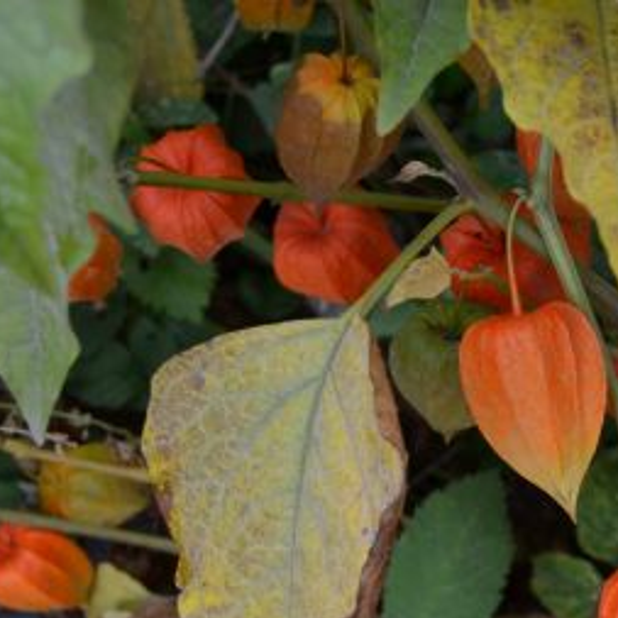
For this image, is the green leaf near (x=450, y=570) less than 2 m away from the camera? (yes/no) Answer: Yes.
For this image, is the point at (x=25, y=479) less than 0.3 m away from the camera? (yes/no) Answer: No.
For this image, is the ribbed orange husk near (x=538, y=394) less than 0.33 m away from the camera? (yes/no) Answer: No.
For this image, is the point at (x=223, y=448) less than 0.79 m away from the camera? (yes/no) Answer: Yes.
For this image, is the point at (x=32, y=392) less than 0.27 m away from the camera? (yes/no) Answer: No.
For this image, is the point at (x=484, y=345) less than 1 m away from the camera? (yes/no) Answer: Yes.
